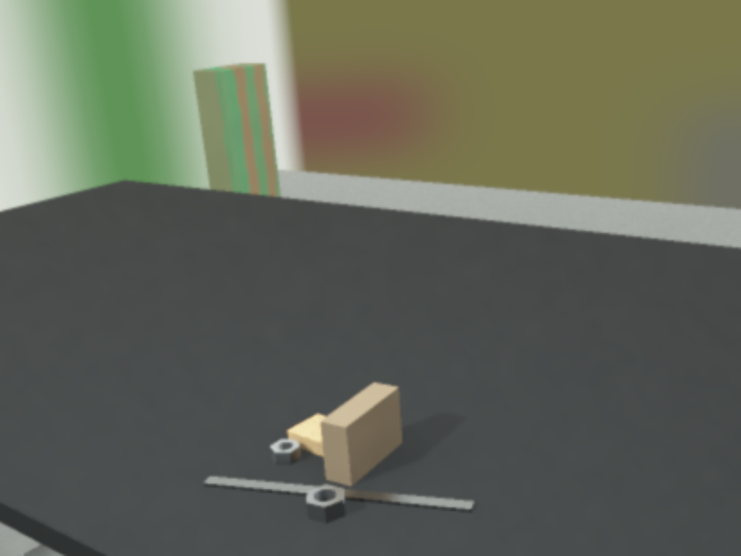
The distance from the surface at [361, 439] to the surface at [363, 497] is 5.6cm.
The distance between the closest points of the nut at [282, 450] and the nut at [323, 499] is 8.1cm.
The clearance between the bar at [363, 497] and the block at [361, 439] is 1.1cm.
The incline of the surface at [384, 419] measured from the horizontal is 90°.
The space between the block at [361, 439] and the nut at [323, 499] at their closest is 3.0cm.
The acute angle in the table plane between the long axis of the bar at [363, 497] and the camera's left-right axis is 17°.
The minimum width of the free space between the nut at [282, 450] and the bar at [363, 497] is 3.6cm.
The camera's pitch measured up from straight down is 72°.
